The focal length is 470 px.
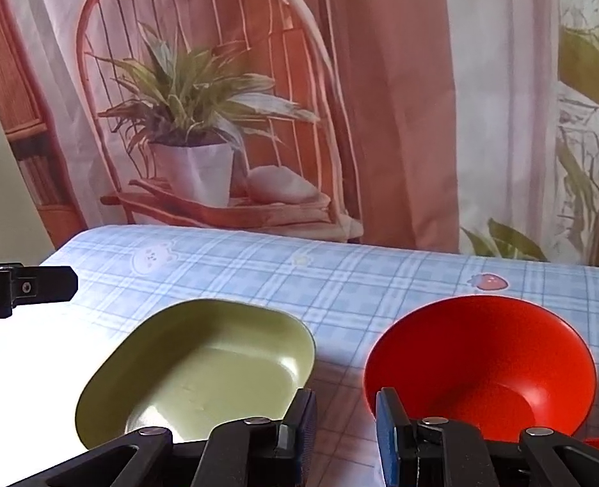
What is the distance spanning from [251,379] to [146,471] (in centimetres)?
24.2

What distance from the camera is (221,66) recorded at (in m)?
0.501

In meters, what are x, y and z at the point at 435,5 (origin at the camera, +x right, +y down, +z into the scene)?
(0.111, -0.207, 0.362)

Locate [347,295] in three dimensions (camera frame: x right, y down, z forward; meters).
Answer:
(0.038, 0.041, 0.372)

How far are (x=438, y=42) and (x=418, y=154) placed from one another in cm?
11.8

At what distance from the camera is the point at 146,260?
1.597 ft

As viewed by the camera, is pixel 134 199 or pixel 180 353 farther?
pixel 134 199

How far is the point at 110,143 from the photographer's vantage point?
2.223ft

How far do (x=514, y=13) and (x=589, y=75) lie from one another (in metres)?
0.082

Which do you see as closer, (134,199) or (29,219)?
(134,199)

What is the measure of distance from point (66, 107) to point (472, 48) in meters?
0.610

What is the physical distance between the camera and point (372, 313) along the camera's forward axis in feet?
1.139

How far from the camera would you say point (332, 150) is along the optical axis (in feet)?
1.650

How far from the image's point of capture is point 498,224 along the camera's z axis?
453 mm

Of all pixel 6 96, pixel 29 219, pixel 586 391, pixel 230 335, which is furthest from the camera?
pixel 29 219

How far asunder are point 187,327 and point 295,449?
270mm

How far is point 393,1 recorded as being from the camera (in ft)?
1.237

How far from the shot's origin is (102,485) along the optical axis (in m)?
0.071

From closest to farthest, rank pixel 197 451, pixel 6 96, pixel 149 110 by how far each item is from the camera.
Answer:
pixel 197 451, pixel 149 110, pixel 6 96

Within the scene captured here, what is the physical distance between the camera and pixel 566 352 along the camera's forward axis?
0.224m

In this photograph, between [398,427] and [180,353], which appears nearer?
[398,427]

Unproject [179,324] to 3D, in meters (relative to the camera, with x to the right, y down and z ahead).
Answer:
(-0.091, 0.059, 0.347)

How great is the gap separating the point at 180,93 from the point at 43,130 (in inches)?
14.61
